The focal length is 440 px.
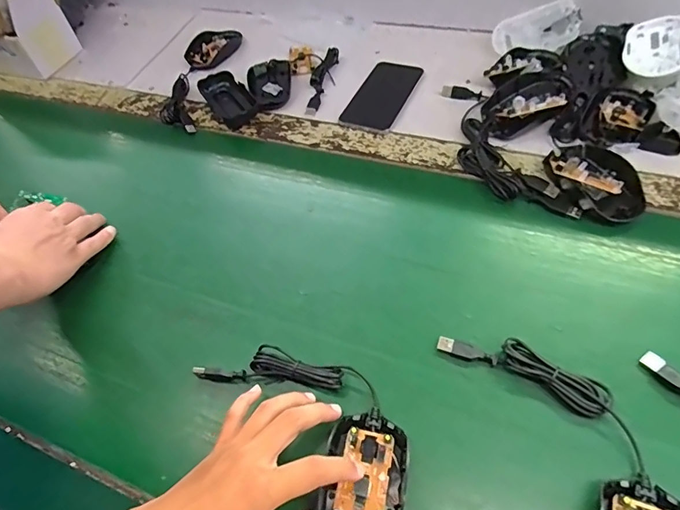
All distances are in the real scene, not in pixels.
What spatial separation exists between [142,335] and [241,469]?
8.10 inches

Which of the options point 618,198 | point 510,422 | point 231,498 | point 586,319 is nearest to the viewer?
point 231,498

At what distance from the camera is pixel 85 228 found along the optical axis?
45.4 cm

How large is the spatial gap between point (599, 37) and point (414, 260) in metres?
0.44

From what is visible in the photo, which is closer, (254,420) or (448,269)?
(254,420)

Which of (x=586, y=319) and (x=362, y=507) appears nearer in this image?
(x=362, y=507)

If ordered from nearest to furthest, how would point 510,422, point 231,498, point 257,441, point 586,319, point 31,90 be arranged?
1. point 231,498
2. point 257,441
3. point 510,422
4. point 586,319
5. point 31,90

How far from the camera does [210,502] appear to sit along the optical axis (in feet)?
0.90

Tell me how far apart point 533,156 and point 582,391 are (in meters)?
0.26

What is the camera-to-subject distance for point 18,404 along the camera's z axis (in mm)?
473

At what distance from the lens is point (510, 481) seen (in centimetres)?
34.3

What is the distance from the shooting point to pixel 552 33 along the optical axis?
2.001 feet

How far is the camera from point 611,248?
17.22 inches

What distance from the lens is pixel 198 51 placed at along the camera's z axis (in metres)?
0.68

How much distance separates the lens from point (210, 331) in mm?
419

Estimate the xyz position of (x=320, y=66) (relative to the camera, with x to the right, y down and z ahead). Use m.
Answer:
(-0.030, -0.270, 0.624)

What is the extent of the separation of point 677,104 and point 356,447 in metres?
0.47

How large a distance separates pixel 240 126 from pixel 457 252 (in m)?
0.33

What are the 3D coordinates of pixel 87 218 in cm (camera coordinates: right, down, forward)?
(-28.1, -4.0, 46.3)

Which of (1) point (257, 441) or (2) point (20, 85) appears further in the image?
(2) point (20, 85)

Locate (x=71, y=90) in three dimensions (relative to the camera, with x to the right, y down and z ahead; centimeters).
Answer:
(-42.2, -25.8, 65.3)

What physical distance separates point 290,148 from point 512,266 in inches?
11.60

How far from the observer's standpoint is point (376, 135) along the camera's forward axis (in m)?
0.55
